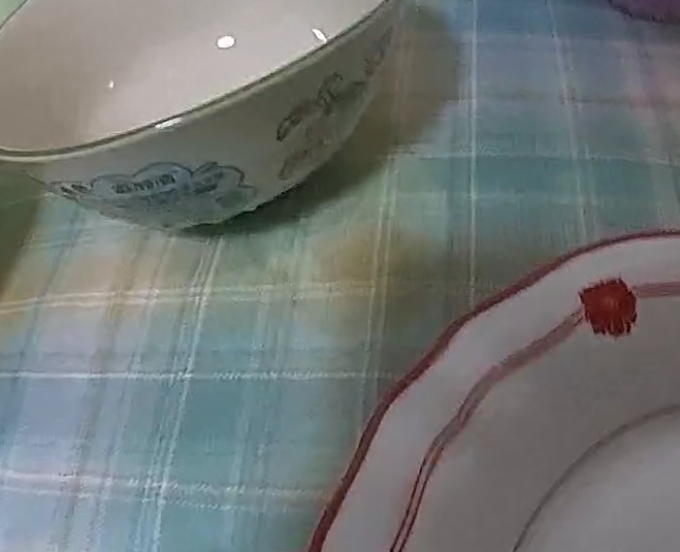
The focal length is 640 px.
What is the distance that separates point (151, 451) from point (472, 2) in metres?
0.208

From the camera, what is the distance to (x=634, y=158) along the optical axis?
0.181m

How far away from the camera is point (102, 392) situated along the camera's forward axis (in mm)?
168

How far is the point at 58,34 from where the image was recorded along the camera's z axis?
17.7 centimetres

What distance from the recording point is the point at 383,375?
15.4cm

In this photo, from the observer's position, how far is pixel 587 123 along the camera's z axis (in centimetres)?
19.2

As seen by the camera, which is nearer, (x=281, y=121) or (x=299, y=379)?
(x=281, y=121)

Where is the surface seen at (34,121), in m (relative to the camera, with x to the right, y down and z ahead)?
(-0.088, -0.047, 0.164)

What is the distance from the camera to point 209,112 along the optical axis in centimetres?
11.8

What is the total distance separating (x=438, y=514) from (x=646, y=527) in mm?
48

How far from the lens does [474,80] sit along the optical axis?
212 mm

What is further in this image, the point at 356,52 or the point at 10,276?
the point at 10,276

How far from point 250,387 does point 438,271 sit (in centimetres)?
5.8

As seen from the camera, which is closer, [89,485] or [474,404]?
[474,404]

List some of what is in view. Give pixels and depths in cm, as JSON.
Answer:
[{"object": "checked tablecloth", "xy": [195, 412], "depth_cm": 15.8}, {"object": "plate", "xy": [649, 432], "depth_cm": 12.3}, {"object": "large bowl", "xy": [195, 51], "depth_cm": 19.8}]

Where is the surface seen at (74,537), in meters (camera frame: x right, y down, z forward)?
(-0.072, 0.063, 0.145)

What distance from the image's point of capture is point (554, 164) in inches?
7.24
